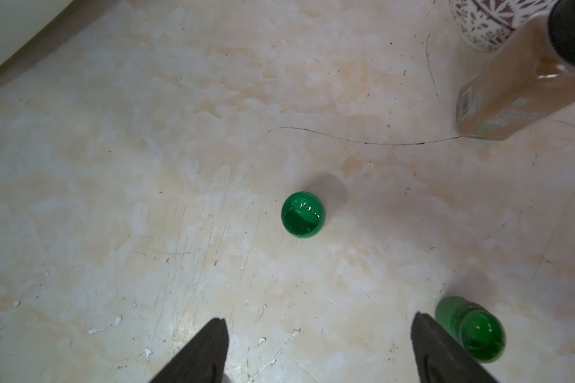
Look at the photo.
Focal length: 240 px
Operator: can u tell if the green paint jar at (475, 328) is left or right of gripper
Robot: right
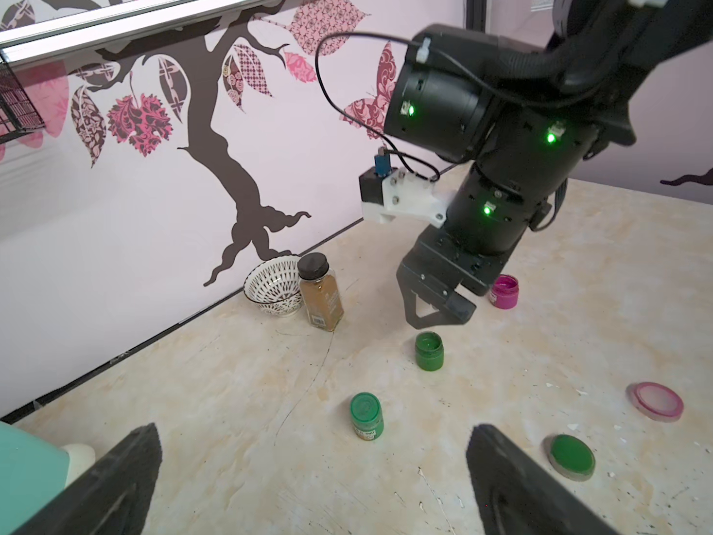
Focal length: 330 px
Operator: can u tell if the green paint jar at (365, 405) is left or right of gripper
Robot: right
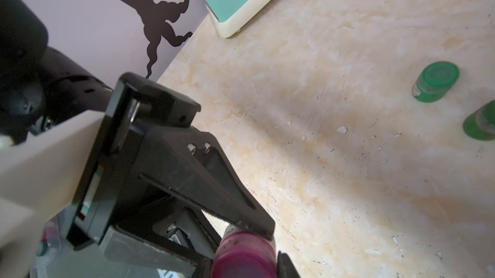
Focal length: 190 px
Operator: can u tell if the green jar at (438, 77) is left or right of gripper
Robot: right
